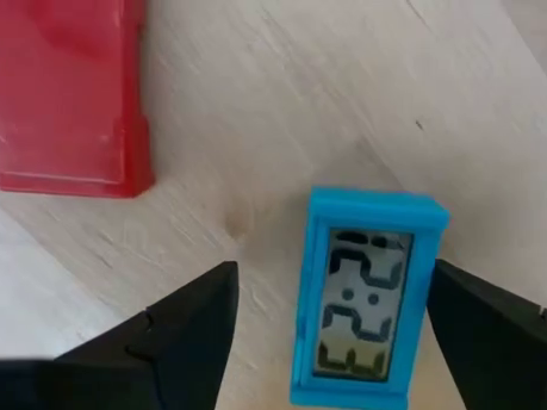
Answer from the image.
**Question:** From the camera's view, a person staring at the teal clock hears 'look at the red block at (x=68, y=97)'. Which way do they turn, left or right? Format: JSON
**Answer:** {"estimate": "left"}

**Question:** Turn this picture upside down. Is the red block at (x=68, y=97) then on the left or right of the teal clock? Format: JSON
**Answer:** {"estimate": "right"}

